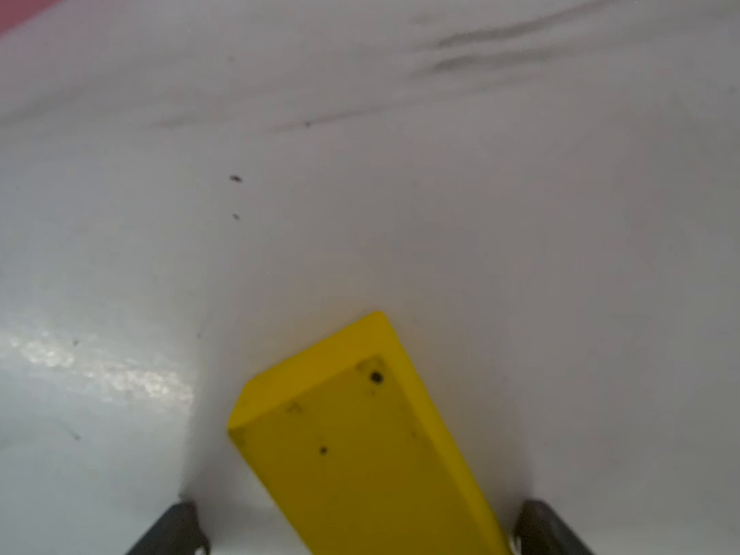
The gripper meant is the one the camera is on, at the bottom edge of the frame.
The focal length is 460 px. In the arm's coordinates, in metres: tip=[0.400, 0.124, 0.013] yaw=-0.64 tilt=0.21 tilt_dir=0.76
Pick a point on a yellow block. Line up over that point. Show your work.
Yellow block: pixel (340, 435)
Spot straight below the gripper: (357, 534)
Error right in the picture ≈ -0.004 m
Error up in the picture ≈ 0.028 m
Picture right, in the arm's axes = (cos(yaw), sin(yaw)) = (cos(-0.64), sin(-0.64)) = (0.802, -0.597)
Picture up, in the arm's axes = (-sin(yaw), cos(yaw)) = (0.597, 0.802)
Move = error right × picture right + error up × picture up = -0.004 × (0.802, -0.597) + 0.028 × (0.597, 0.802) = (0.014, 0.025) m
Goal = tip + move = (0.400, 0.124) + (0.014, 0.025) = (0.414, 0.149) m
Distance to move = √(0.014² + 0.025²) = 0.029 m
Lined up already (within 0.02 m)? 0.029 ≥ 0.02, so no
